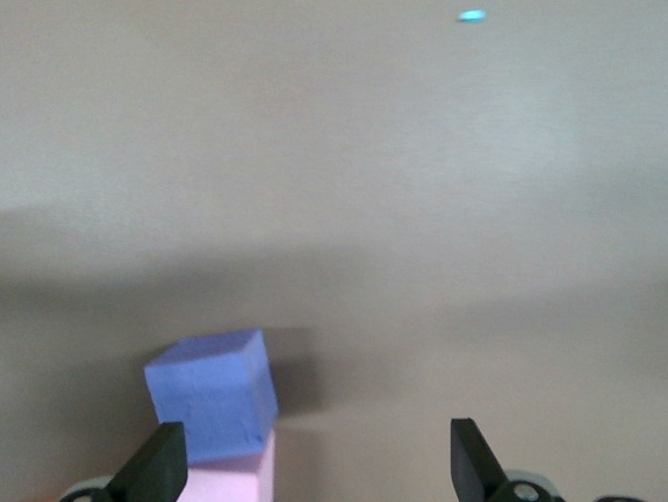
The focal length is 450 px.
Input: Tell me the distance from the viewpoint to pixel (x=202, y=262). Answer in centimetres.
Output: 31.2 cm or so.
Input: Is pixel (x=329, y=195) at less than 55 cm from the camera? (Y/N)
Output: Y
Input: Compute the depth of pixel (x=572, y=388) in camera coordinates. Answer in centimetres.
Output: It's about 31.1 cm away.
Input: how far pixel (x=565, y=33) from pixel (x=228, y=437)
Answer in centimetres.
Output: I'd say 33.0 cm.
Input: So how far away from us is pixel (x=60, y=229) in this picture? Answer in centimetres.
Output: Roughly 31.4 cm from the viewpoint.
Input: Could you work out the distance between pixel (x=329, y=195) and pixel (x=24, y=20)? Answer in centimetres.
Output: Estimated: 22.8 cm.
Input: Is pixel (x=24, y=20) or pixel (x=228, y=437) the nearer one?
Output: Pixel (x=228, y=437) is the nearer one.
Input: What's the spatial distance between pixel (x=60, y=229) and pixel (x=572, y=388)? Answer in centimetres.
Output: Looks like 37.5 cm.
